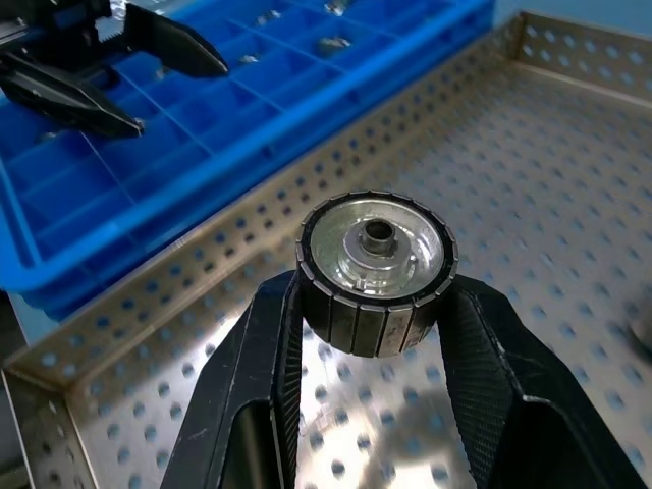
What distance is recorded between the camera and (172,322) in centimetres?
22.1

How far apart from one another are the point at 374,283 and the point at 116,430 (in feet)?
0.56

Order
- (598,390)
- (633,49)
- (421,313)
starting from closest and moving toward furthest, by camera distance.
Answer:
(421,313) < (598,390) < (633,49)

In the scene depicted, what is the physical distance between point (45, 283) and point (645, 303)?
0.918 feet

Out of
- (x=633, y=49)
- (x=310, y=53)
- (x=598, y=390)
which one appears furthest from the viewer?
(x=310, y=53)

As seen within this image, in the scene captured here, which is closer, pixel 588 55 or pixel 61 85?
pixel 61 85

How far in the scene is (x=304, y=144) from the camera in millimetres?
254

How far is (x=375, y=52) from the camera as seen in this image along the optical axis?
319 mm

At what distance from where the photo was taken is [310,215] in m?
0.10

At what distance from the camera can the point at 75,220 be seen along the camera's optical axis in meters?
0.26

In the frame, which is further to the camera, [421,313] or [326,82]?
[326,82]

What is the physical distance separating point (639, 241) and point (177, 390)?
0.811 feet

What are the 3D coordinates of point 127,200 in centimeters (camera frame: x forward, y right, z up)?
(27.3, -13.2, 3.1)

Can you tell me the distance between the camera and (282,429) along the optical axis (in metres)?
0.06

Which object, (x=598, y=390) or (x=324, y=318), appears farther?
(x=598, y=390)

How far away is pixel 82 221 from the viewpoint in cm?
26.0

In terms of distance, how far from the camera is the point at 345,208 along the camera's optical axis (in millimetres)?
100

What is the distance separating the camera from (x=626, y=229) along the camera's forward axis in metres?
0.21

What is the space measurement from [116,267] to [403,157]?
0.615ft

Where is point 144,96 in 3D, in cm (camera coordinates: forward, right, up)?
(32.7, -14.6, 12.3)

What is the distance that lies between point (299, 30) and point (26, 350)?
1.056 feet

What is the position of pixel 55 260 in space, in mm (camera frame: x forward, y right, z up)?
(190, -127, -7)

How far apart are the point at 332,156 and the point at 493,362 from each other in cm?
20.8
